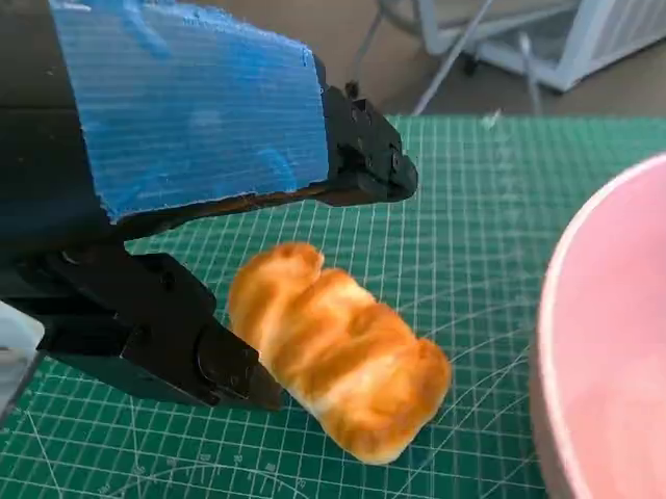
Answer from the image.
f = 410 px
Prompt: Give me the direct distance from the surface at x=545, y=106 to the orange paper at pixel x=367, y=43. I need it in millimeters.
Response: Not found

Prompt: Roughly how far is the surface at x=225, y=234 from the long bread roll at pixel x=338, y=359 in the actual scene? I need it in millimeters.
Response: About 140 millimetres

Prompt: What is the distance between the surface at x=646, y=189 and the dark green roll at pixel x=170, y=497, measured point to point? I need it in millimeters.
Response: No dark green roll in view

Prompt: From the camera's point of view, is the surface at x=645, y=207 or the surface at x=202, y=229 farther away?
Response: The surface at x=202, y=229

